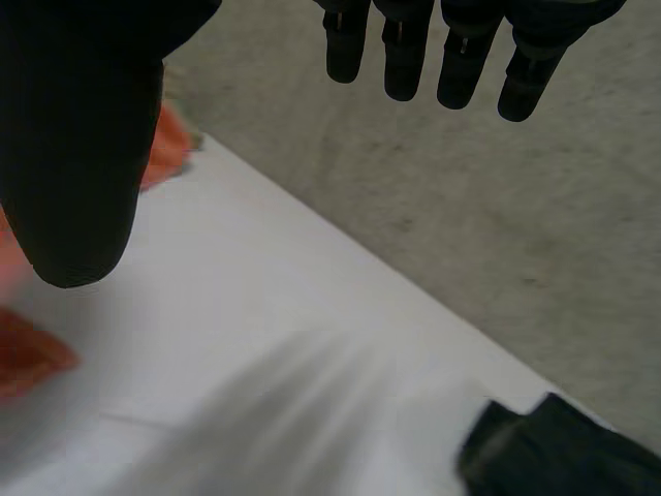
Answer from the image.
> What's the distance to the surface at column 531, row 236 from the camera position? Tell me briefly.
Close to 59 cm.
> Tell me the distance from the viewpoint to the surface at column 467, row 296. Tell me briefly.
Its depth is about 64 cm.
> What's the camera depth reading for the surface at column 441, row 280? Tell me briefly.
Roughly 65 cm.
> Taking 100 cm as the threshold, is the surface at column 497, row 45 beyond it from the camera? Write 1 for yes and 0 for no.
0
> The surface at column 381, row 141 — depth? Tell me briefly.
It's about 66 cm away.
> What distance is the surface at column 431, row 143 from the camera at? Tell me briefly.
Its depth is about 63 cm.
> Can you measure the surface at column 431, row 143 to the surface at column 146, row 438? Tell me briefly.
About 55 cm, straight-line.
> Distance from the surface at column 531, row 236 to the surface at column 467, row 296? Tell me briefly.
Just about 13 cm.
